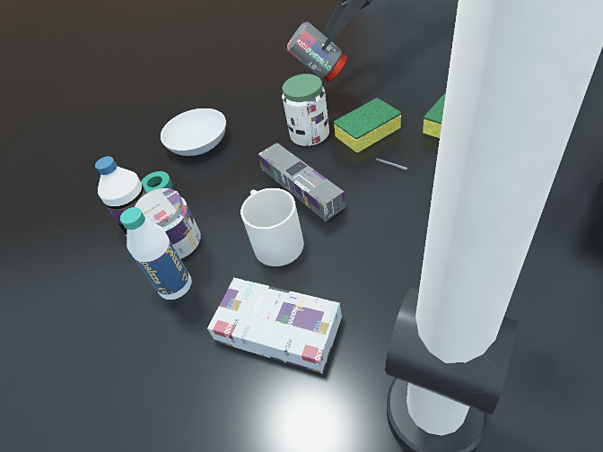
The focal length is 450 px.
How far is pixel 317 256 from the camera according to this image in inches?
28.73

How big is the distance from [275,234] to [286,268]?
7.8 centimetres

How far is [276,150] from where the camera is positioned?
857mm

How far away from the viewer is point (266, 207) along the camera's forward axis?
74.0 cm

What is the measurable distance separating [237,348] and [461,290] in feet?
1.35

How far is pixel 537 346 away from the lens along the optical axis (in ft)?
1.92

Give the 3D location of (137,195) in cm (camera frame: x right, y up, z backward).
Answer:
(-27.5, 5.1, -74.6)

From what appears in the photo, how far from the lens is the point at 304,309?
0.62m

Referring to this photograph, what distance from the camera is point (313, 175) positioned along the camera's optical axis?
796 millimetres

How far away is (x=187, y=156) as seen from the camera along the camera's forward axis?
95.3cm

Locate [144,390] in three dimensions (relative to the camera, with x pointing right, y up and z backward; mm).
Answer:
(-219, -229, -619)

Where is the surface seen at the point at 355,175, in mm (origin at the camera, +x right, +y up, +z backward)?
(101, 95, -841)

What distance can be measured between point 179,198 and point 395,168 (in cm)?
39.4

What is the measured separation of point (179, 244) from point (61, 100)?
2.418 ft

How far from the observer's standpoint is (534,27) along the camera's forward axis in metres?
0.19

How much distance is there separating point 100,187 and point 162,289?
199mm

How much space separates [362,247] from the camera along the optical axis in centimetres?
72.9

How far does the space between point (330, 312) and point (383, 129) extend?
0.42 meters

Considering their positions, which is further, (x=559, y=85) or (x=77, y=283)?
(x=77, y=283)
